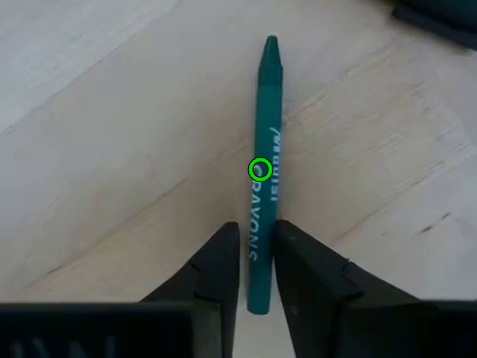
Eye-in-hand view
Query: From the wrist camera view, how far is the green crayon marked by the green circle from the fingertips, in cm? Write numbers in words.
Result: Three centimetres
